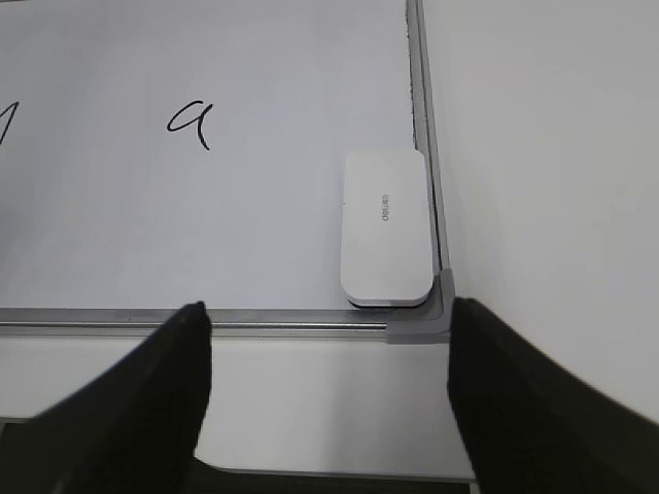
[request] How far forward is the white eraser, measured from the fingertips along where the gripper points? Reply in plain English.
[reply] Close to 0.206 metres.
[request] Sideways adjustment for the white eraser? Reply in plain English.
[reply] For the white eraser: 0.043 metres right.
